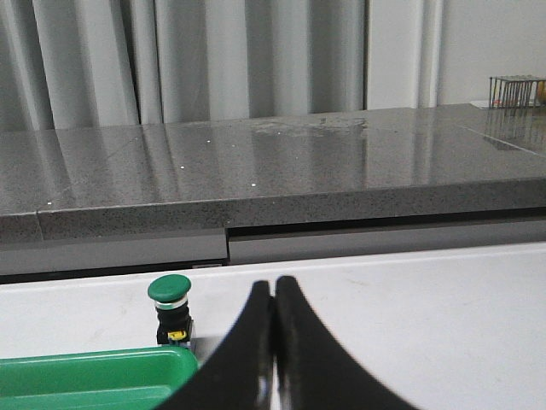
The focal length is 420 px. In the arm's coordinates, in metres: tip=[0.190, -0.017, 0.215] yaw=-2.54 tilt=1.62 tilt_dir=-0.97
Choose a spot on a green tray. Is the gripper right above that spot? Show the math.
Green tray: pixel (95, 371)
Spot straight below the gripper: below the image
Offset right in the image: about -0.171 m
Offset up in the image: about 0.203 m
Image right, in the arm's axes = (cos(yaw), sin(yaw)) = (cos(-2.54), sin(-2.54)) = (-0.824, -0.566)
Image up, in the arm's axes = (-sin(yaw), cos(yaw)) = (0.566, -0.824)
Move = offset right * image right + offset up * image up = -0.171 * (-0.824, -0.566) + 0.203 * (0.566, -0.824) = (0.256, -0.070) m
Target = tip + move = (0.190, -0.017) + (0.256, -0.070) = (0.446, -0.087) m
Distance to move = sqrt(0.256^2 + (-0.070)^2) = 0.265 m
Lined up (within 0.02 m)? 0.265 >= 0.02, so no
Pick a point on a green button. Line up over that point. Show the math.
Green button: pixel (169, 310)
Spot straight below the gripper: below the image
Offset right in the image: about -0.105 m
Offset up in the image: about 0.224 m
Image right, in the arm's axes = (cos(yaw), sin(yaw)) = (cos(-2.54), sin(-2.54)) = (-0.824, -0.566)
Image up, in the arm's axes = (-sin(yaw), cos(yaw)) = (0.566, -0.824)
Move = offset right * image right + offset up * image up = -0.105 * (-0.824, -0.566) + 0.224 * (0.566, -0.824) = (0.213, -0.125) m
Target = tip + move = (0.190, -0.017) + (0.213, -0.125) = (0.403, -0.142) m
Distance to move = sqrt(0.213^2 + (-0.125)^2) = 0.247 m
Lined up before moving (within 0.02 m)? 0.247 >= 0.02, so no
